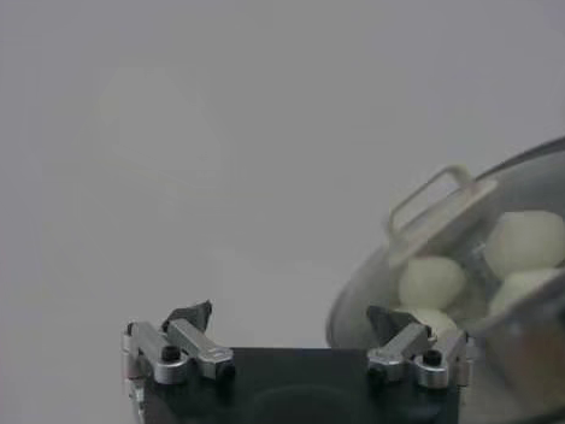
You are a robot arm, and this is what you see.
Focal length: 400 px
What is the depth value of the point at (299, 293)? Reply in plain English. Answer: Roughly 0.684 metres.
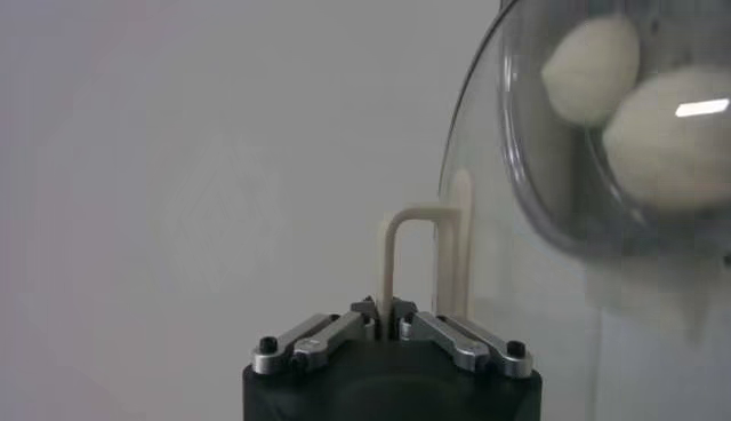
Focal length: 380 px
What is the depth value of the point at (260, 270)? Reply in plain English. Answer: Roughly 0.563 metres.
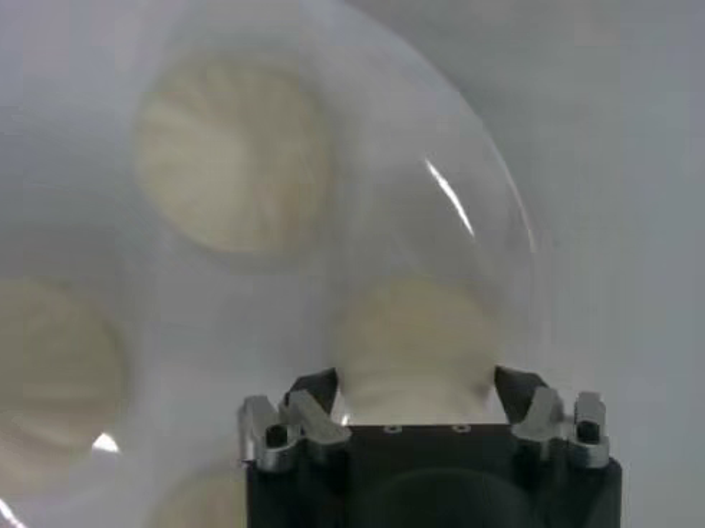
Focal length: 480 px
What is the depth value of the point at (236, 121)? Reply in plain English. Answer: Roughly 0.216 metres.
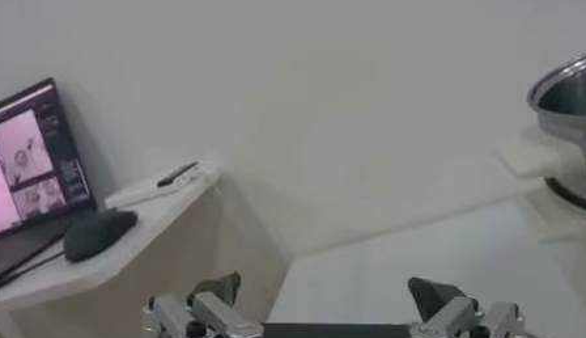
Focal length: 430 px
What is the depth value of the point at (131, 294)? Reply in plain English. Answer: Roughly 0.910 metres.
